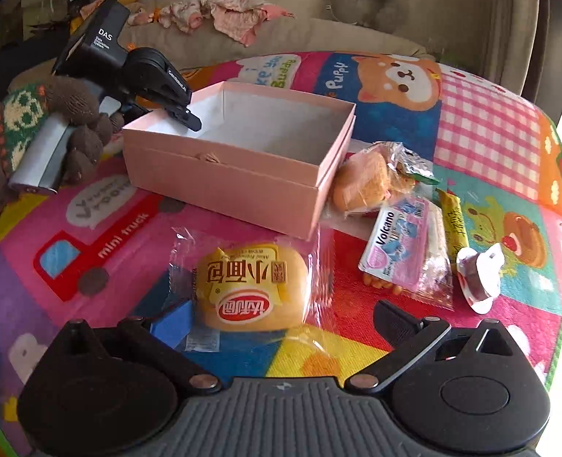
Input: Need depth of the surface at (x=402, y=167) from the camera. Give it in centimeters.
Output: ~28 centimeters
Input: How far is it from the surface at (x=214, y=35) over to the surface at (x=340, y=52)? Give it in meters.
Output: ~0.90 meters
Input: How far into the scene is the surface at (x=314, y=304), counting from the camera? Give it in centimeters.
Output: ~18 centimeters
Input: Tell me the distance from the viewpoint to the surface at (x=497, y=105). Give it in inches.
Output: ~12 inches
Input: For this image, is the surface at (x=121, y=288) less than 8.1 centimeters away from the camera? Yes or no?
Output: no
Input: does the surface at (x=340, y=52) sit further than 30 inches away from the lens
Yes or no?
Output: no
